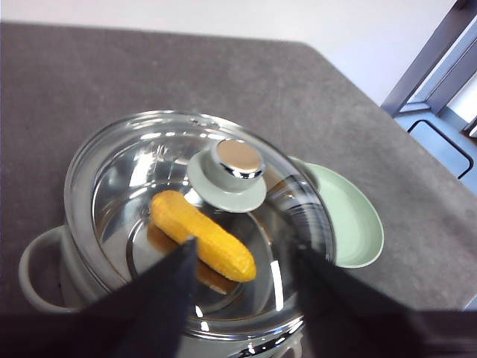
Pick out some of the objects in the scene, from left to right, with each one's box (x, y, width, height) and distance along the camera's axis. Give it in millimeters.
- silver metal pot lid: [64, 110, 271, 229], 261 mm
- light green plate: [306, 163, 78, 105], 559 mm

